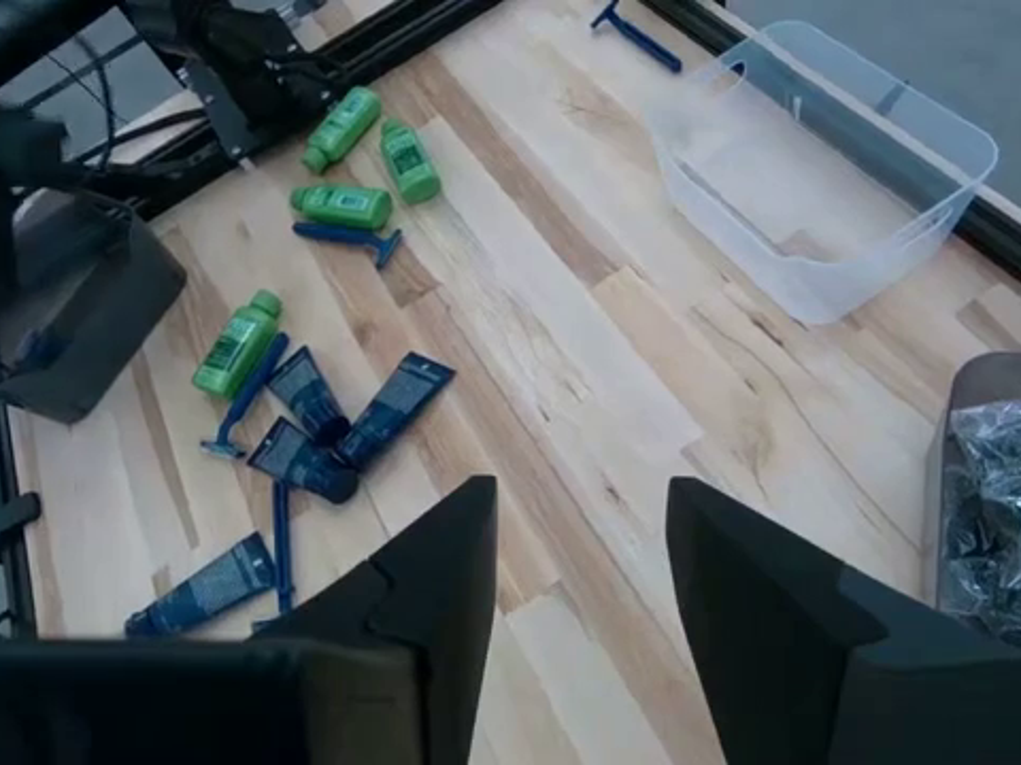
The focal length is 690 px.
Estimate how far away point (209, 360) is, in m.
0.573
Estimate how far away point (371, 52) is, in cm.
73.5
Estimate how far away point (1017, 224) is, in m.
0.459
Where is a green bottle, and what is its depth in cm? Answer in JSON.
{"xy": [354, 113], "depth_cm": 68.0}
